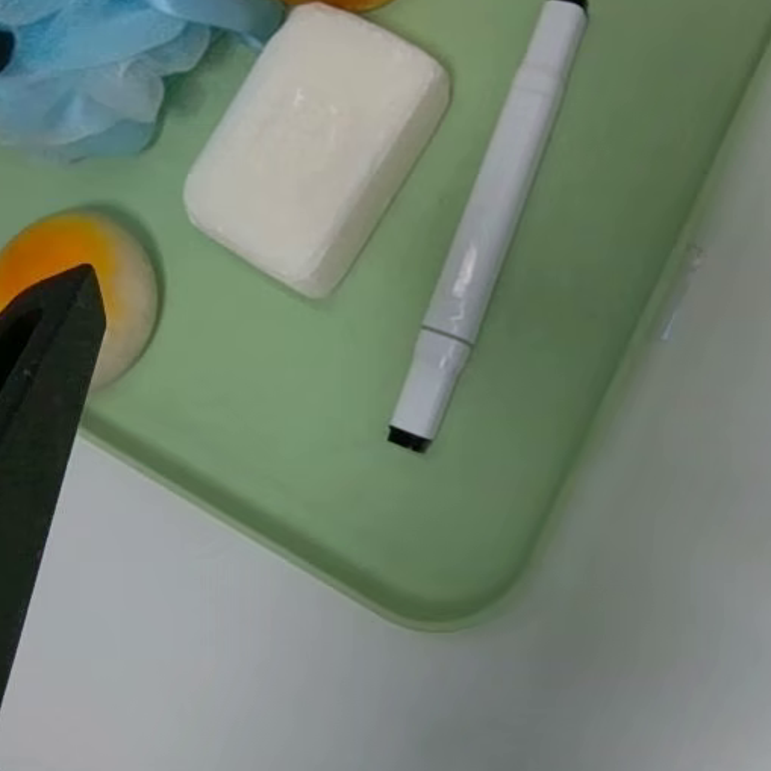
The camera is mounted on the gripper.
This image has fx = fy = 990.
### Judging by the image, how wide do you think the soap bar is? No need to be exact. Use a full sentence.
The true width of the soap bar is 6 cm.

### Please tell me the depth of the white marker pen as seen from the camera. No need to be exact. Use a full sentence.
The range from the camera to the white marker pen is 30 cm.

